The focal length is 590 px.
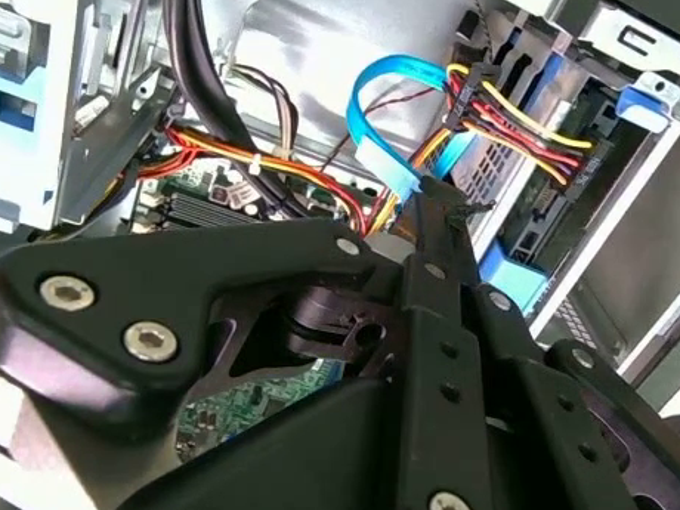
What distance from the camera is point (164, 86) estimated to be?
31.8 cm

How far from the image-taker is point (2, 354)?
0.070m

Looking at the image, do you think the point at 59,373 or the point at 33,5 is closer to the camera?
the point at 59,373

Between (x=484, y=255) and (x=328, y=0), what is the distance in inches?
6.82

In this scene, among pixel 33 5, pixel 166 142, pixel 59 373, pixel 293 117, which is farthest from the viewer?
pixel 166 142

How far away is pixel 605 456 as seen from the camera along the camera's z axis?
3.25 inches

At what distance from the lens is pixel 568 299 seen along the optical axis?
0.311 metres

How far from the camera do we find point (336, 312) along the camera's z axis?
0.113 meters

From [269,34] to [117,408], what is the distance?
0.966ft

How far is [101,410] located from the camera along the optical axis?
0.227 feet

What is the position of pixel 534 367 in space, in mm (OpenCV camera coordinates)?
(34, 19, 98)

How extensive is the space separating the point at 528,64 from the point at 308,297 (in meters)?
0.186

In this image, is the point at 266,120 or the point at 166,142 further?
the point at 266,120

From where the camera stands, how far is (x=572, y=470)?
7.6 cm

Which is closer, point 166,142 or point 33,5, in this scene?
point 33,5

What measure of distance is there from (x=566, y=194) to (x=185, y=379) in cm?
16.5

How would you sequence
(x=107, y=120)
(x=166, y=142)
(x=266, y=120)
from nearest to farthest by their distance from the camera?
(x=107, y=120) → (x=166, y=142) → (x=266, y=120)

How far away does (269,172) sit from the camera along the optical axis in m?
0.286

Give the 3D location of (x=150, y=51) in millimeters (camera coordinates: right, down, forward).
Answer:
(-87, -94, 278)

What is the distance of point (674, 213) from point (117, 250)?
262 millimetres

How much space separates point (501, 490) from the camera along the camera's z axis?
0.079m

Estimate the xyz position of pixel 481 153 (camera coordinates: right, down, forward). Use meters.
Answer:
(0.064, -0.046, 0.262)

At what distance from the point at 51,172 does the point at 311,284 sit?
9.2 cm
